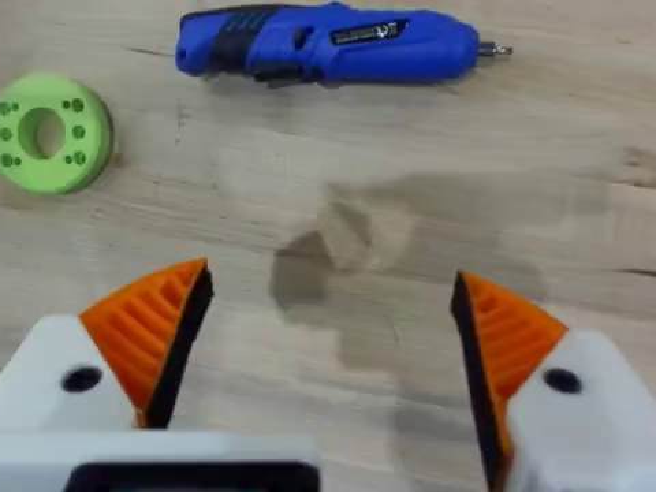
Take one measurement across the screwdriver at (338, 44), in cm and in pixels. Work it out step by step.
True size ≈ 21.8 cm
Edge pixels: (176, 44), (494, 44)
Size in pixels = 494 − 176 = 318 px
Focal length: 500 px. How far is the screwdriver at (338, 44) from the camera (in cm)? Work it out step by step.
Distance = focal length × true size ÷ size in pixels = 500 × 21.8 ÷ 318 = 34.3 cm
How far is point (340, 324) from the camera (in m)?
0.375
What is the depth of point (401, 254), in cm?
36.8
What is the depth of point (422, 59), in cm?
32.0
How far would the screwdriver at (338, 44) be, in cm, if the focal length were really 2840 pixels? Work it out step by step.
Distance = focal length × true size ÷ size in pixels = 2840 × 21.8 ÷ 318 = 194.7 cm
